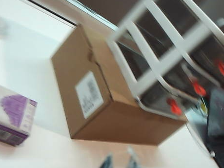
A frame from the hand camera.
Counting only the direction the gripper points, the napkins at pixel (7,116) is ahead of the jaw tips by 11.5 cm.
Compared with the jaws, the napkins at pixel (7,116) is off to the left.
